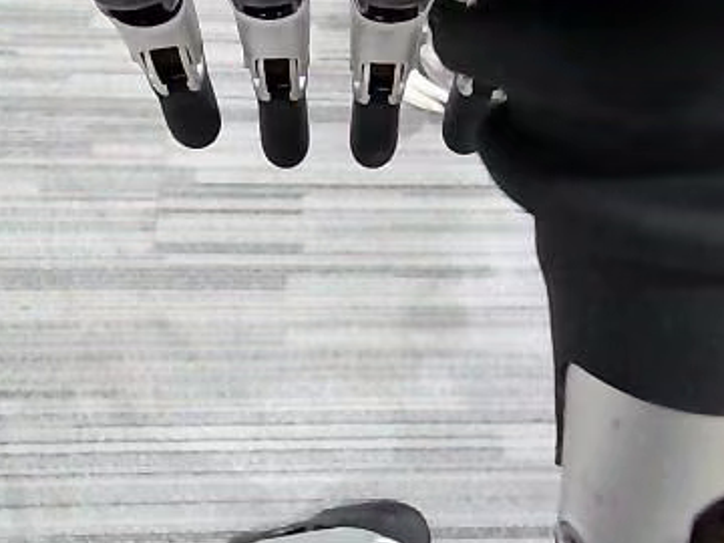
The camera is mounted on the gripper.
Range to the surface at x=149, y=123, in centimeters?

Roughly 79.4 centimeters from the viewpoint.

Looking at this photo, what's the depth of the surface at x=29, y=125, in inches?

Roughly 31.2 inches from the viewpoint.

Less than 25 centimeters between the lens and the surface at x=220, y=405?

no

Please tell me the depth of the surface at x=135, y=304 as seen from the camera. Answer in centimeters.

I'd say 65.6 centimeters.

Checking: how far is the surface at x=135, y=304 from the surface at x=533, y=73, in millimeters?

The distance is about 654 millimeters.

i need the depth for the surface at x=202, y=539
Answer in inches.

I'd say 21.2 inches.

